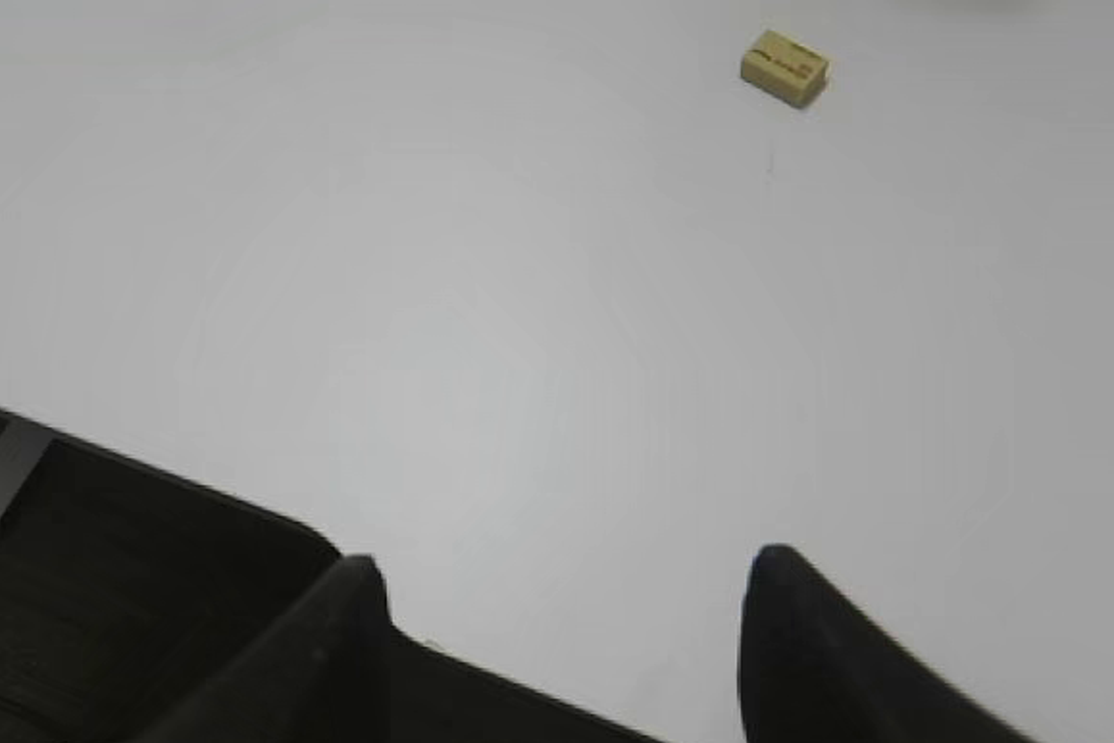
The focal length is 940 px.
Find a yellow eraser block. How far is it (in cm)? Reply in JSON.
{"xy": [778, 66], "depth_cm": 39.8}
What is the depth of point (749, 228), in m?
0.377
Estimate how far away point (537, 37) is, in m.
0.422
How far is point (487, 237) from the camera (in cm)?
37.9
